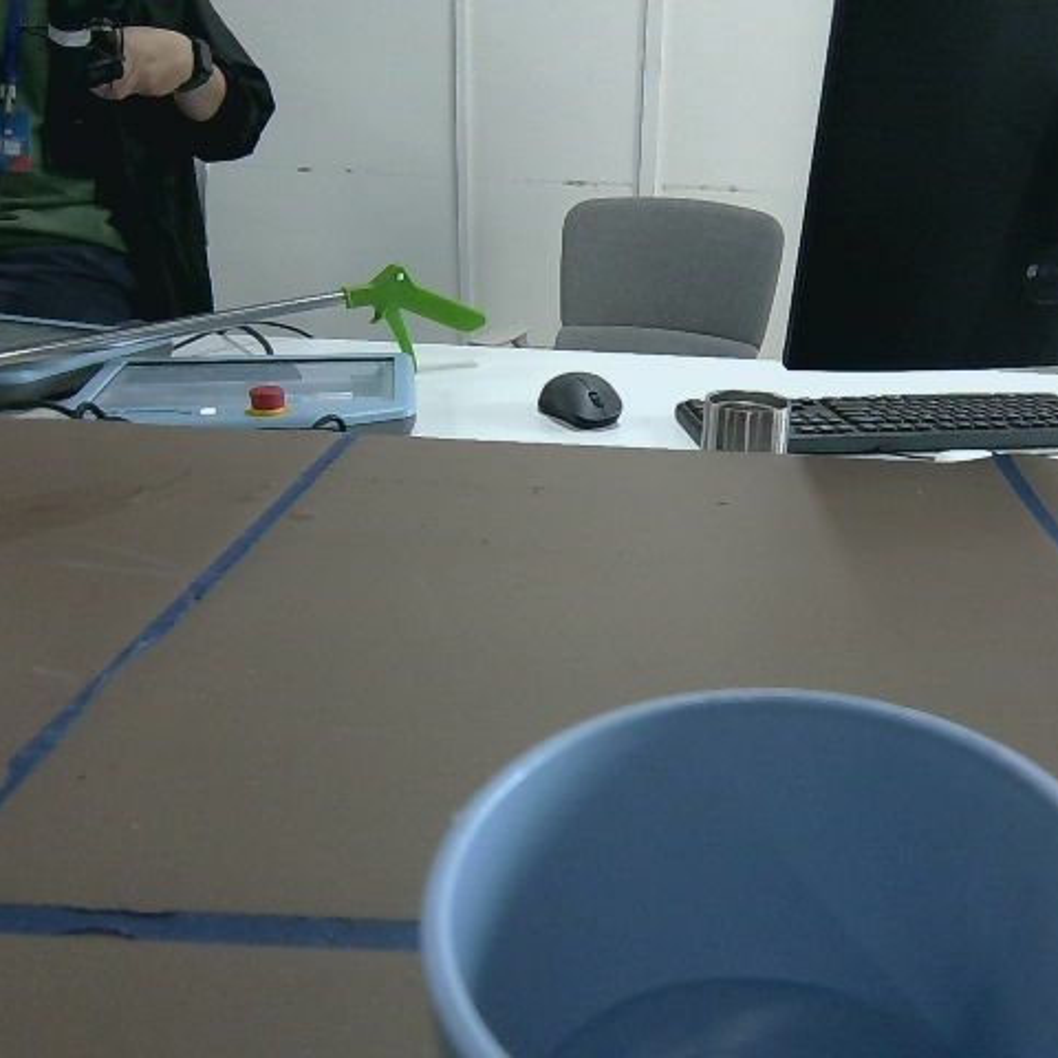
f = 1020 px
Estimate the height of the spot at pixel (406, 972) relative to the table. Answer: 0.000 m.
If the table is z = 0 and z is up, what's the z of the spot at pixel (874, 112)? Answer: 0.194 m.
